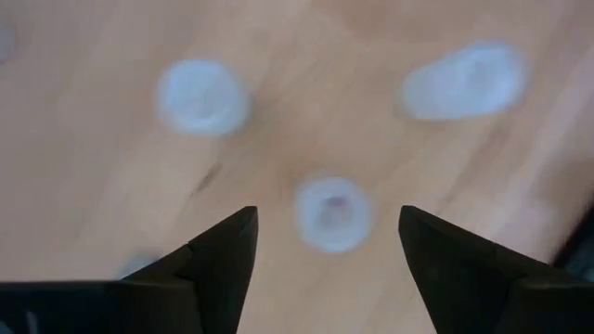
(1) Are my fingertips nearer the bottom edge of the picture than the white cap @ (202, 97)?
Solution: yes
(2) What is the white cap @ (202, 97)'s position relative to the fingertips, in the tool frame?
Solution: 2.0 inches left, 1.6 inches up, 1.2 inches forward
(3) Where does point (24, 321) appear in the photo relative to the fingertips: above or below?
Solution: below
